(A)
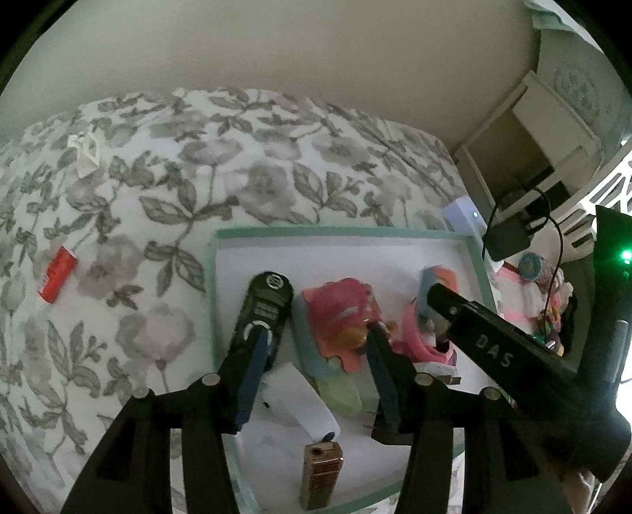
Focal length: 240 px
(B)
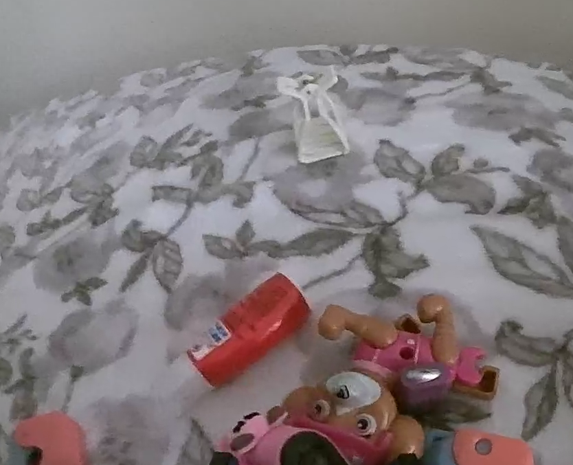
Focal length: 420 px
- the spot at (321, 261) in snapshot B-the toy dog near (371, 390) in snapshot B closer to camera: toy dog near (371, 390) in snapshot B
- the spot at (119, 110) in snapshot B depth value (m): 0.434
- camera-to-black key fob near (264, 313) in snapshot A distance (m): 0.154
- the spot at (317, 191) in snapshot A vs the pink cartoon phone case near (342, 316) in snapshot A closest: pink cartoon phone case near (342, 316) in snapshot A
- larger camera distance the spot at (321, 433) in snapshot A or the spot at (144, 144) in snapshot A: spot at (144, 144) in snapshot A
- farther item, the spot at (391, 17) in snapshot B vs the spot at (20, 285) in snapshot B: spot at (391, 17) in snapshot B
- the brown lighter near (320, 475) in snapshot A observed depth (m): 0.110
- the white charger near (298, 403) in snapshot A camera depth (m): 0.124
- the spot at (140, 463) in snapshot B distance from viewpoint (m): 0.153
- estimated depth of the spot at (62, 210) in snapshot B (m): 0.322
